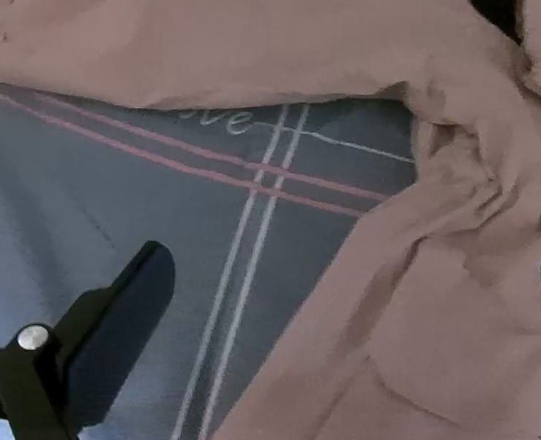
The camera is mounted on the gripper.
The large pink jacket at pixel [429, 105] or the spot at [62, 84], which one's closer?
The large pink jacket at pixel [429, 105] is in front.

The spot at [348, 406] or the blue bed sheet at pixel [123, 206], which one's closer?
The spot at [348, 406] is in front.

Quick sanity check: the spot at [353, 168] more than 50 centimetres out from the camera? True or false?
False

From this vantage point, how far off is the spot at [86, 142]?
The depth is 28.2 centimetres.

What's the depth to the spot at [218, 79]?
Close to 27.5 centimetres.

